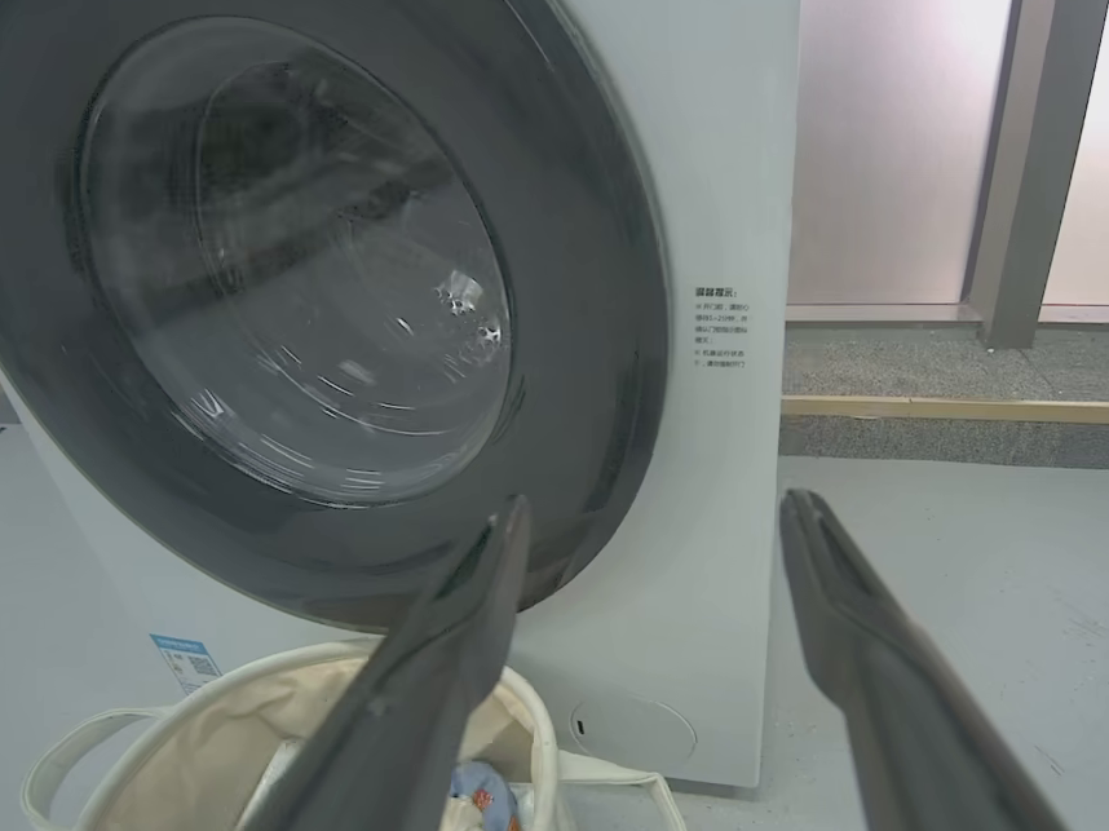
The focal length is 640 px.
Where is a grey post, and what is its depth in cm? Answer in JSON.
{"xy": [1026, 140], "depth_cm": 100.3}
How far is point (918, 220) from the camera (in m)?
1.213
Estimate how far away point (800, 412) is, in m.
1.023
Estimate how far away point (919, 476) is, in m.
1.008
